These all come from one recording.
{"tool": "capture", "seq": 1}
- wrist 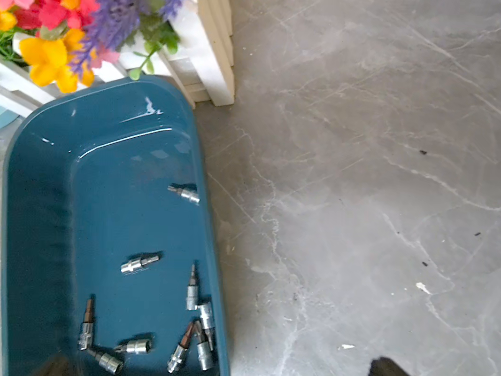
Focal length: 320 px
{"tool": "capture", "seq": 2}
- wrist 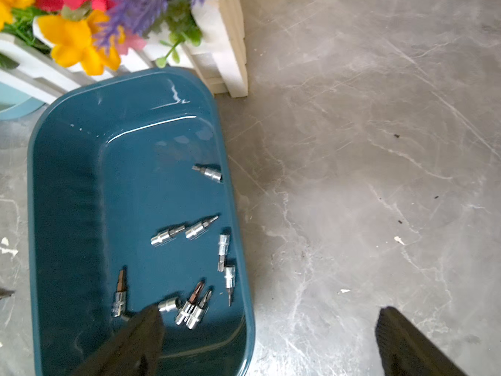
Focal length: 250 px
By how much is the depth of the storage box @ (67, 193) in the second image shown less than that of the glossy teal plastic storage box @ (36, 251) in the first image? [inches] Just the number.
1.5
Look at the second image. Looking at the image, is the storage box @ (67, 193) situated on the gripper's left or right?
left
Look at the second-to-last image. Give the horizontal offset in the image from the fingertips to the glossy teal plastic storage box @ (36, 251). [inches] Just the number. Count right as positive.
-6.1
